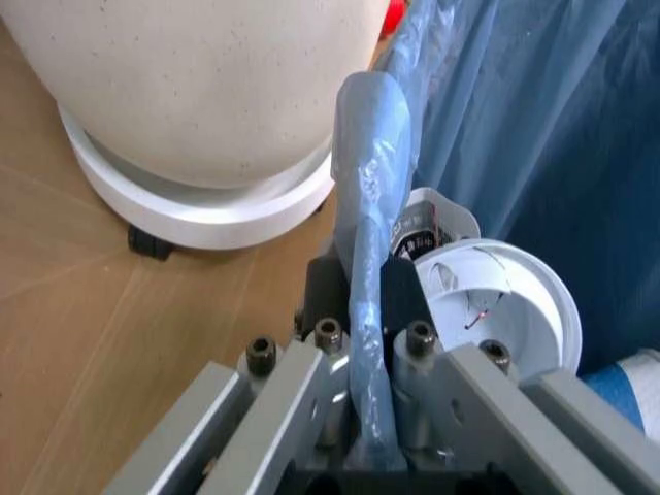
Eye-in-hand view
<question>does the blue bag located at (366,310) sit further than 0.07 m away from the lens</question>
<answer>yes</answer>
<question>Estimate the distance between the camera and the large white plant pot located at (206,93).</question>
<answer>0.268 m</answer>
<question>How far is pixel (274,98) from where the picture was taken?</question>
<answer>0.292 m</answer>
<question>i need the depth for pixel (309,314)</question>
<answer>0.107 m</answer>
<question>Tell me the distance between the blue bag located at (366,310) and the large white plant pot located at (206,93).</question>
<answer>0.229 m</answer>
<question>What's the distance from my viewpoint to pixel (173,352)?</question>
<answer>0.442 m</answer>
